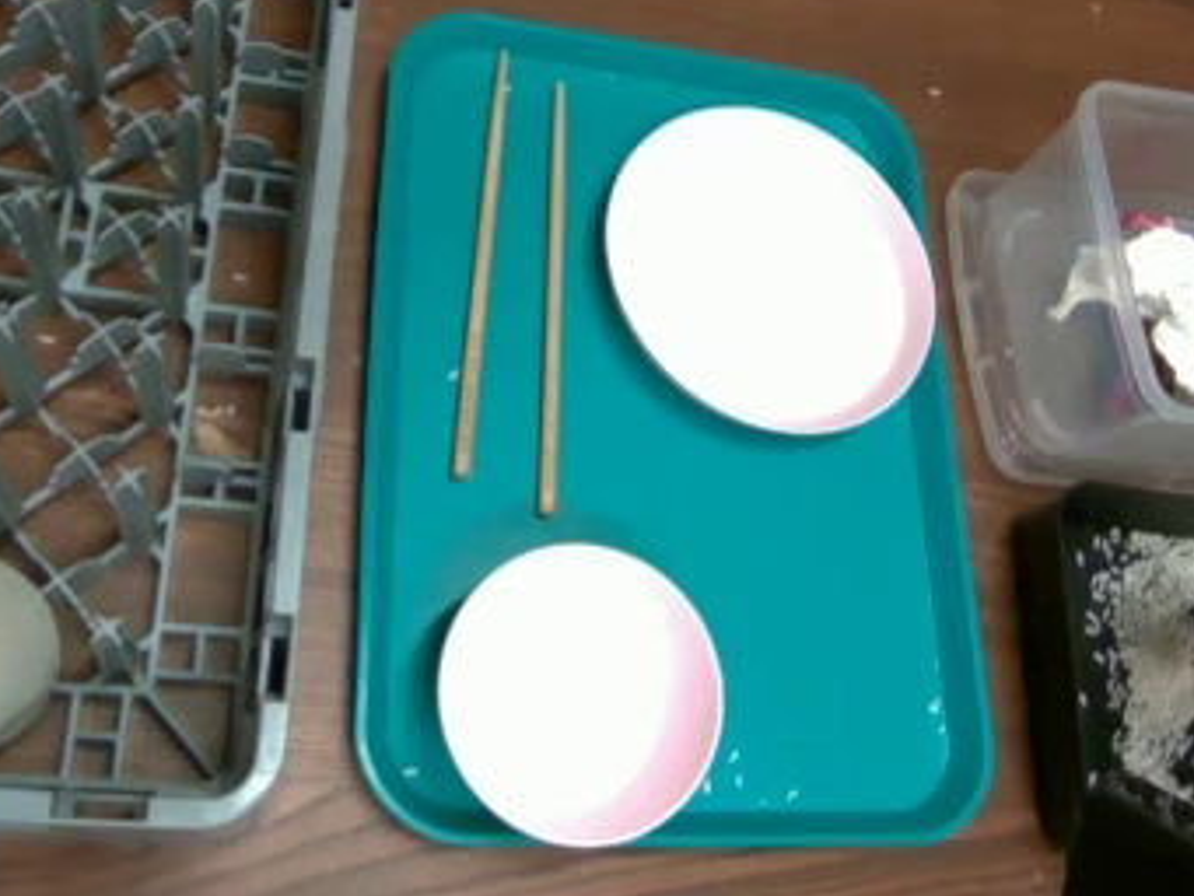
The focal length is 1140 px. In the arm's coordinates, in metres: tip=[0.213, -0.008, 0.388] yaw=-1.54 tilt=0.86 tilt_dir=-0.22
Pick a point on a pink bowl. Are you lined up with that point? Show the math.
Pink bowl: at (582, 694)
Going straight down, the gripper lands at: (247, 840)
Error right in the picture ≈ 0.131 m
Error up in the picture ≈ 0.059 m
Picture right, in the arm's axes = (cos(yaw), sin(yaw)) = (cos(-1.54), sin(-1.54)) = (0.031, -1.000)
Picture up, in the arm's axes = (-sin(yaw), cos(yaw)) = (1.000, 0.031)
Move = error right · picture right + error up · picture up = 0.131 · (0.031, -1.000) + 0.059 · (1.000, 0.031) = (0.063, -0.129) m
New position = tip + move = (0.213, -0.008) + (0.063, -0.129) = (0.276, -0.137) m
Distance to move = √(0.063² + (-0.129)²) = 0.144 m
Lined up (within 0.02 m)? 0.144 ≥ 0.02, so no
